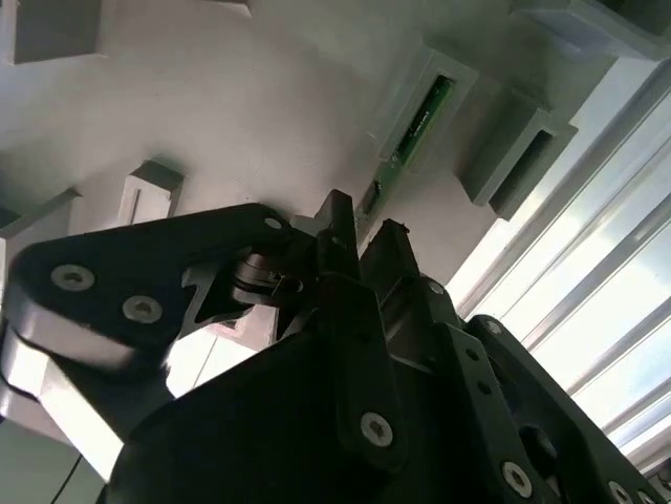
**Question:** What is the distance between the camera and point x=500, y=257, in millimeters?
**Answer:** 183mm from the camera.

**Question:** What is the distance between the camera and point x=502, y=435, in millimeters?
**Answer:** 74mm from the camera.

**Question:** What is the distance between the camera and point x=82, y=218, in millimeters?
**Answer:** 178mm from the camera.

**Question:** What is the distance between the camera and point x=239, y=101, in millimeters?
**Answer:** 148mm from the camera.

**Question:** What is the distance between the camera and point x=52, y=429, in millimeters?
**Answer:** 79mm from the camera.

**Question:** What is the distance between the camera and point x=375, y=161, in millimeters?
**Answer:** 157mm from the camera.

